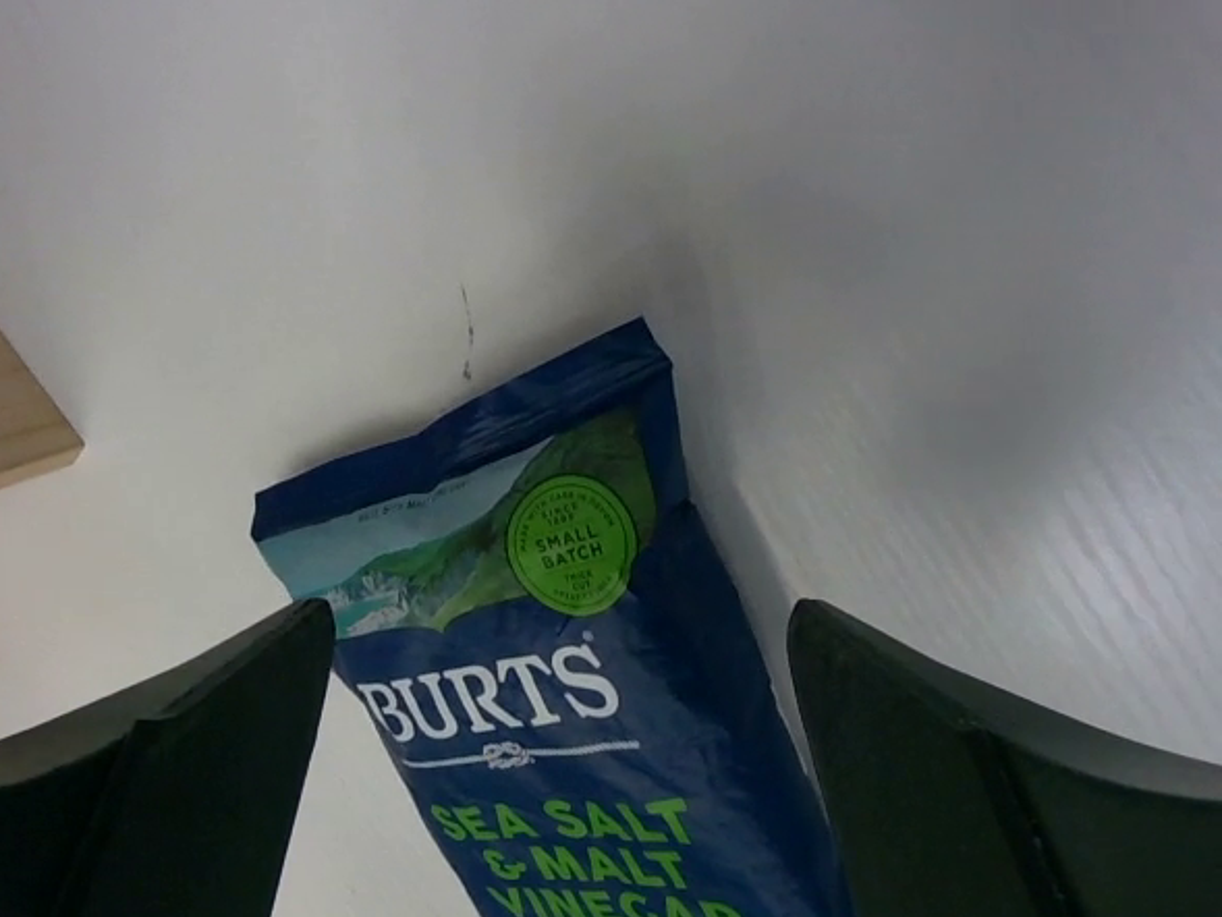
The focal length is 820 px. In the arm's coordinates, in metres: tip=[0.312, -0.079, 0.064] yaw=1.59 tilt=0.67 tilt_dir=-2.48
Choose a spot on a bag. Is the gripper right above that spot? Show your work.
Bag: at (550, 658)
Spot straight below the gripper: (609, 562)
Gap right in the image ≈ -0.013 m
Gap up in the image ≈ -0.026 m
Image right, in the arm's axes = (cos(yaw), sin(yaw)) = (cos(1.59), sin(1.59)) = (-0.019, 1.000)
Image up, in the arm's axes = (-sin(yaw), cos(yaw)) = (-1.000, -0.019)
Move = gap right × image right + gap up × image up = -0.013 × (-0.019, 1.000) + (-0.026) × (-1.000, -0.019) = (0.026, -0.013) m
New position = tip + move = (0.312, -0.079) + (0.026, -0.013) = (0.338, -0.092) m
Distance to move = √(0.026² + (-0.013)²) = 0.029 m
Lined up (within 0.02 m)? 0.029 ≥ 0.02, so no
